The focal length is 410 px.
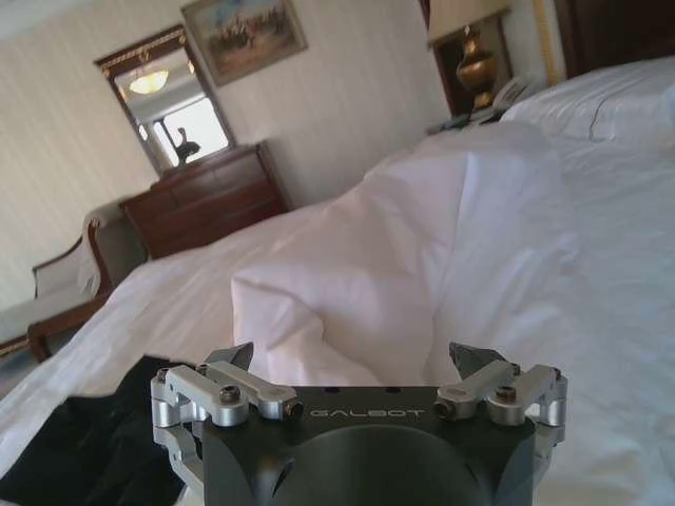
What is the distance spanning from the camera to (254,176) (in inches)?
119.46

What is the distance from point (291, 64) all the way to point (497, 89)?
1700 mm

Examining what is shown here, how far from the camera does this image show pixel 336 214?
412 mm

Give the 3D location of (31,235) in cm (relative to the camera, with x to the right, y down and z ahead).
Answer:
(-256.3, -16.8, 348.8)

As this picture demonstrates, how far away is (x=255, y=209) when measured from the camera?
3.103m

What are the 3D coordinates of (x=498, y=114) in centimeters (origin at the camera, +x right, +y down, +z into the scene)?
(78.2, -66.6, 193.9)

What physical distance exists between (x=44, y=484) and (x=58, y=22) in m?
3.612

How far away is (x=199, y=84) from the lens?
3.201m

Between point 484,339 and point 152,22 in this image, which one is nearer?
point 484,339

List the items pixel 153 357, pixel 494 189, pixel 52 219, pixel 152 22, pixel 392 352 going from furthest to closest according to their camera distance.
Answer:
pixel 52 219 → pixel 152 22 → pixel 153 357 → pixel 494 189 → pixel 392 352

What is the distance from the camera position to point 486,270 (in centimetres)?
46.5

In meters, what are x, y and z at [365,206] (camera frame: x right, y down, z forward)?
(0.034, -0.050, 0.423)

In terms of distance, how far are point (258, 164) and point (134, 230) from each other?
1222 mm

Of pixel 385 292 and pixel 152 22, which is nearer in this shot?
pixel 385 292

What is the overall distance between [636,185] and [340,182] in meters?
2.847

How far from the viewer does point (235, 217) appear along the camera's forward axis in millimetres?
3105

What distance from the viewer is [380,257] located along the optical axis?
371 mm

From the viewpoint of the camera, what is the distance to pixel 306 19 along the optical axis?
10.331 ft

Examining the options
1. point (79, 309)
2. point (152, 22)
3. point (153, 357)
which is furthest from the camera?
point (152, 22)

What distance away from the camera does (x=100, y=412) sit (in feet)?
2.037

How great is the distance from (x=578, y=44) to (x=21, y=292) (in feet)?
14.444

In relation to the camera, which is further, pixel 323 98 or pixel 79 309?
pixel 323 98

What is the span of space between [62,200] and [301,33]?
2.385 meters
